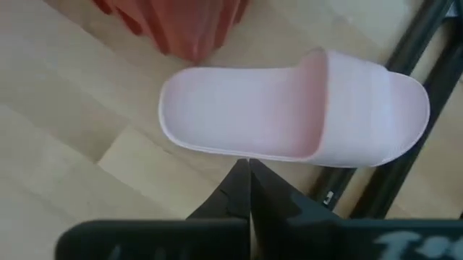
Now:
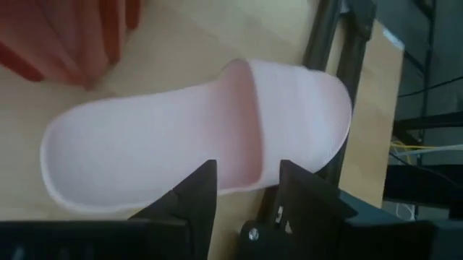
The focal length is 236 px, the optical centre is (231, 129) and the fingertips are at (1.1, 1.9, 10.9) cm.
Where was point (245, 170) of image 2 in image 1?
[301, 147]
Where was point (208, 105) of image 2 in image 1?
[285, 87]
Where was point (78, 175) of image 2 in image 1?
[181, 118]
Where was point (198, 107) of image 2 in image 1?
[276, 88]
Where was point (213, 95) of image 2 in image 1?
[291, 80]
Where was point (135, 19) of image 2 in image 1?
[240, 16]
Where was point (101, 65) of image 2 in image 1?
[209, 48]
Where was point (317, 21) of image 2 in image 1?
[414, 24]
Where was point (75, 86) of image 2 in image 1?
[189, 61]
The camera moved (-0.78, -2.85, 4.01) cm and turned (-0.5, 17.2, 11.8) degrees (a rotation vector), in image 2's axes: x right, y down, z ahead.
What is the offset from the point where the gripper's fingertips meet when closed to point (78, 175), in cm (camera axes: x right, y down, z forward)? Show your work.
Same point in image 1: (181, 118)
Lens distortion: small
Corrected for the turn = (181, 118) rotated by (0.5, -17.2, -11.8) degrees = (98, 134)
Parallax in y = 134 - 175 = -41 px
Pixels from centre = 134 - 129 = 5 px
Depth = (focal length · move down - pixels from centre · move ahead) / parallax = (236 · (-2.85) - 5 · 4.01) / (-41) = (-672.6 - 20.05) / (-41) = -692.65 / (-41) = 16.9 cm
Right of the camera = (x - centre x) · depth / focal length = (78 - 231) · 16.9 / 236 = -11.0 cm
Down from the camera = (y - centre y) · depth / focal length = (175 - 129) · 16.9 / 236 = 3.3 cm
Offset = (right, down, depth) - fingertips = (-11.0, 3.3, 16.9) - (1.1, 1.9, 10.9) = (-12.1, 1.4, 6.0) cm
Between the fingers? no
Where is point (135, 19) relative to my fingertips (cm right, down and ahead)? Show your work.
Same point in image 1: (240, 16)
Lens distortion: small
Corrected for the turn = (240, 16) rotated by (0.5, -17.2, -11.8) degrees = (143, 16)
Parallax in x = 143 - 135 = 8 px, too small to triangulate
Estimated depth ≈ 18.6 cm
Right of the camera = (x - centre x) · depth / focal length = (135 - 231) · 18.6 / 236 = -7.6 cm
Down from the camera = (y - centre y) · depth / focal length = (19 - 129) · 18.6 / 236 = -8.7 cm
Offset = (right, down, depth) - fingertips = (-7.6, -8.7, 18.6) - (1.1, 1.9, 10.9) = (-8.7, -10.6, 7.7) cm
Between the fingers? no
